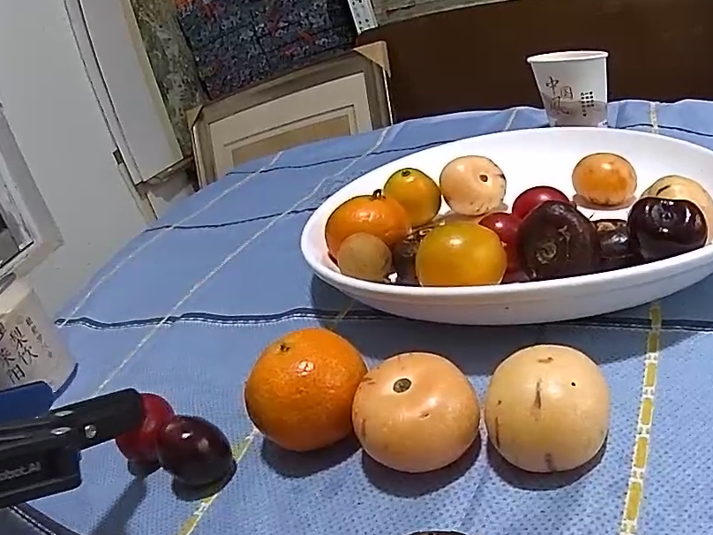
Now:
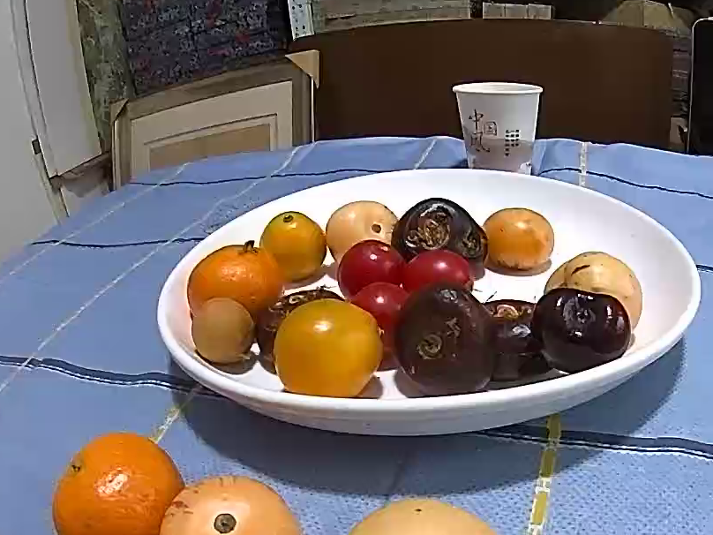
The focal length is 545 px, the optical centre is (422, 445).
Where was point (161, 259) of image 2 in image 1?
[280, 228]
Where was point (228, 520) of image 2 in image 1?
[405, 383]
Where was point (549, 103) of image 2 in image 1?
[615, 69]
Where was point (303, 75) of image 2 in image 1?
[374, 66]
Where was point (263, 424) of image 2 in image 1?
[413, 328]
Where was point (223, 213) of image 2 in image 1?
[330, 186]
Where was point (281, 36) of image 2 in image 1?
[345, 32]
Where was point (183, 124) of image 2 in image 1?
[262, 123]
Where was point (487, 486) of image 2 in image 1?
[605, 362]
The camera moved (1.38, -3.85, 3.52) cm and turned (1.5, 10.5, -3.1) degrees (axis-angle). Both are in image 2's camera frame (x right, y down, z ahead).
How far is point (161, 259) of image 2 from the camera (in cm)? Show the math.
Same point in image 1: (280, 228)
Lens distortion: too large to triangulate
Depth by eye: about 35.6 cm
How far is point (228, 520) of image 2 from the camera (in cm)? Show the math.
Same point in image 1: (405, 383)
Lens distortion: too large to triangulate
Depth by eye: about 13.9 cm
